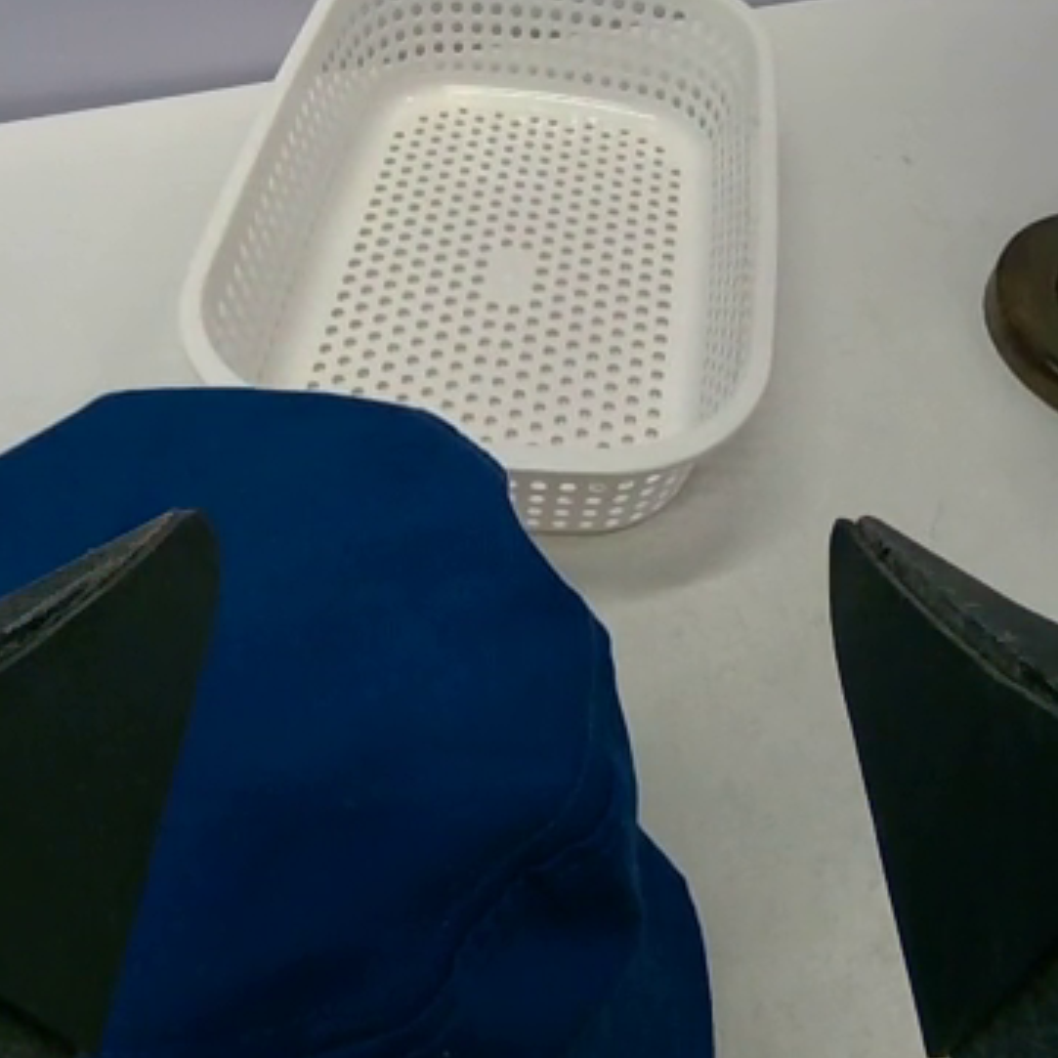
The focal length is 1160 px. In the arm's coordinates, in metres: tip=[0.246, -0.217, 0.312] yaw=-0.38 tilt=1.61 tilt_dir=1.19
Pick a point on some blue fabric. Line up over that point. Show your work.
Blue fabric: pixel (411, 889)
Going straight down, the gripper lands at: (504, 764)
Gap right in the picture ≈ -0.014 m
Gap up in the picture ≈ -0.022 m
Picture right, in the arm's axes = (cos(yaw), sin(yaw)) = (cos(-0.38), sin(-0.38)) = (0.929, -0.371)
Picture up, in the arm's axes = (-sin(yaw), cos(yaw)) = (0.371, 0.929)
Move = gap right × picture right + gap up × picture up = -0.014 × (0.929, -0.371) + (-0.022) × (0.371, 0.929) = (-0.021, -0.015) m
Goal = tip + move = (0.246, -0.217) + (-0.021, -0.015) = (0.225, -0.232) m
Distance to move = √((-0.021)² + (-0.015)²) = 0.026 m
Lined up already (within 0.02 m)? 0.026 ≥ 0.02, so no
